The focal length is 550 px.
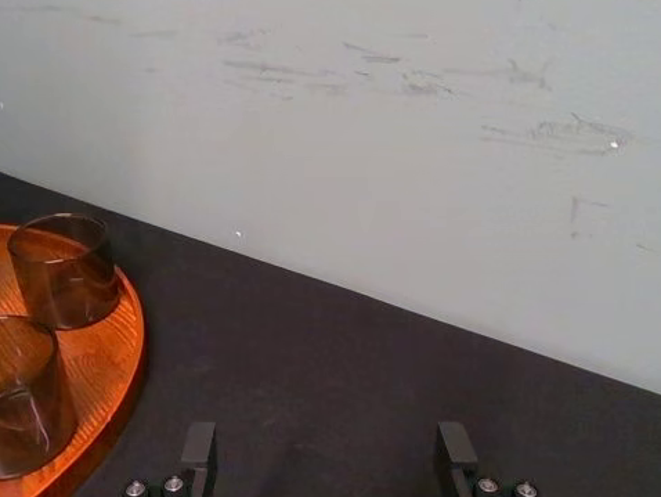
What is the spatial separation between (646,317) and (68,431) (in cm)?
36.9

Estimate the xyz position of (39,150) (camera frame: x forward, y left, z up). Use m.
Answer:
(0.564, 0.307, 0.104)

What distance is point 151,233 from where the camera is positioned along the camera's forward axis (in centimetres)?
50.8

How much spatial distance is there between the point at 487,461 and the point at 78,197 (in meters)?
0.47

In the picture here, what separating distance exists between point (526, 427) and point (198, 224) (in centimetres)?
32.8

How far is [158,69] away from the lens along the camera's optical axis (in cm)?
45.5

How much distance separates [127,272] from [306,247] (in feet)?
0.50

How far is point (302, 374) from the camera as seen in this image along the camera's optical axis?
1.181 ft

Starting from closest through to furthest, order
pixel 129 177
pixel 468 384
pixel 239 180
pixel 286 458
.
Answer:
pixel 286 458
pixel 468 384
pixel 239 180
pixel 129 177

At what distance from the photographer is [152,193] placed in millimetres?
517

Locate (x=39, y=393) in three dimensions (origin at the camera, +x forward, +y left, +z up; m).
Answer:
(0.260, 0.145, -0.072)

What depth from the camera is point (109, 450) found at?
11.53 inches

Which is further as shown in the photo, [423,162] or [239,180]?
[239,180]

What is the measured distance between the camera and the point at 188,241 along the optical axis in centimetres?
49.9

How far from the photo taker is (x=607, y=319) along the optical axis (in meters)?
0.38

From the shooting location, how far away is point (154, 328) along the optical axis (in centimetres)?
38.8

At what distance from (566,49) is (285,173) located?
21.6 cm

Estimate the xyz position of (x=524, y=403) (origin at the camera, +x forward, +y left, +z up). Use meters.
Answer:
(0.353, -0.126, -0.101)

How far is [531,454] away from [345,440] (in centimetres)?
11.0

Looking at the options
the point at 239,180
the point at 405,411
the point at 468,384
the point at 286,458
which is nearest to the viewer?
the point at 286,458

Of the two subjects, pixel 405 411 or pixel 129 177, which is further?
pixel 129 177

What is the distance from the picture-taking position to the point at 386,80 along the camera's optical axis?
1.240 ft

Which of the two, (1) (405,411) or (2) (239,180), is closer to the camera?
(1) (405,411)
